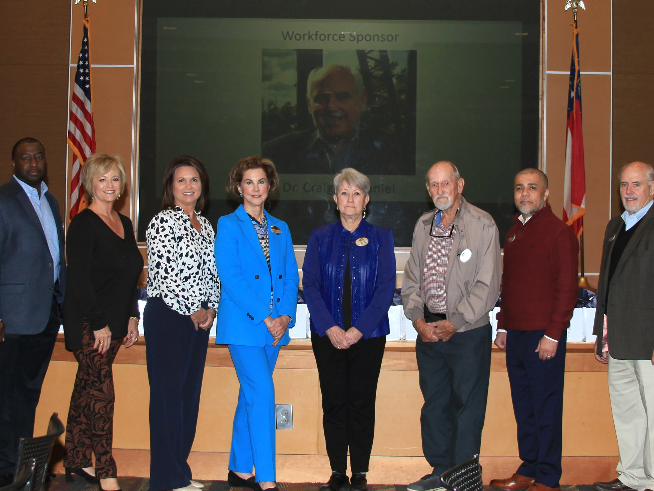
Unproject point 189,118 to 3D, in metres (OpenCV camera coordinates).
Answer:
(-1.42, -1.32, 6.59)

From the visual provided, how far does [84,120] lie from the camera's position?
6.14 meters

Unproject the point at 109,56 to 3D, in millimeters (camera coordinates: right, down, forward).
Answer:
(-2204, -1924, 6507)

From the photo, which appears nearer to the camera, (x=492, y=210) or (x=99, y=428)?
(x=99, y=428)

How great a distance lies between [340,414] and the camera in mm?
3256

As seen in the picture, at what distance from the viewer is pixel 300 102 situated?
21.4ft

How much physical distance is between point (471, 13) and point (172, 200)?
4.44 metres

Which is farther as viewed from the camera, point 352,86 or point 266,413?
point 352,86

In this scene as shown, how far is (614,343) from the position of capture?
10.3ft

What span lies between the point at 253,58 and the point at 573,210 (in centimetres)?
358

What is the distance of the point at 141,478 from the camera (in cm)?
363

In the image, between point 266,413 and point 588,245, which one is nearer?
point 266,413

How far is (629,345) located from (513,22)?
431 centimetres

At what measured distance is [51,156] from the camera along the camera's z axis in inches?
257

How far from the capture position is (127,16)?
6.49 m

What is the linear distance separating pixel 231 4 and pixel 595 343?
5037 mm

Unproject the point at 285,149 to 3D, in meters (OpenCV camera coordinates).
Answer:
(-0.43, -1.00, 6.53)

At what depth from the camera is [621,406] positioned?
10.5 ft

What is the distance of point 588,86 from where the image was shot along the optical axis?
6186mm

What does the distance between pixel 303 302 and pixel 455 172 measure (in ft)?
3.78

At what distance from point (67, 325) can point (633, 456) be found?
300 cm
